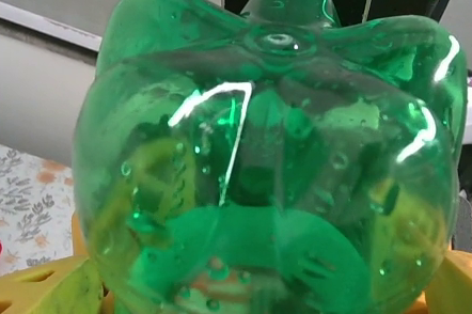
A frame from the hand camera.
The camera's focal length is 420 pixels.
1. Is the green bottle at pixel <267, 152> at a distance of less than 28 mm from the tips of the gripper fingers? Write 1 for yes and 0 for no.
0
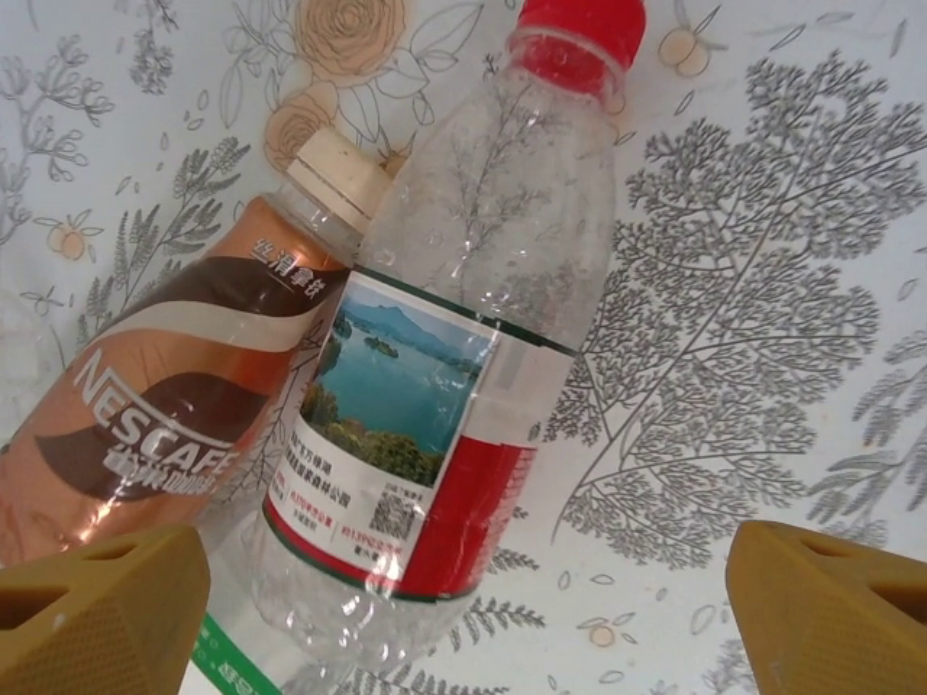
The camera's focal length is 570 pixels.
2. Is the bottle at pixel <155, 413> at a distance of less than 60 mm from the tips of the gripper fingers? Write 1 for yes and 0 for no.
0
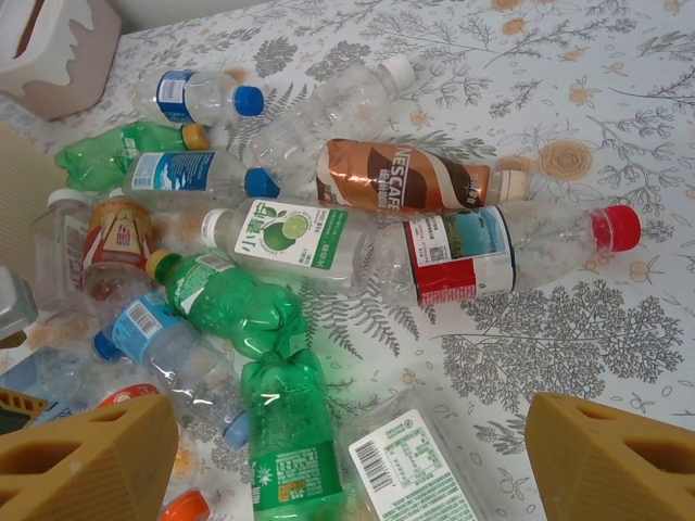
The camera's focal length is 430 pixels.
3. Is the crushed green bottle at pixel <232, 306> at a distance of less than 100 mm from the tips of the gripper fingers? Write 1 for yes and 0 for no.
0
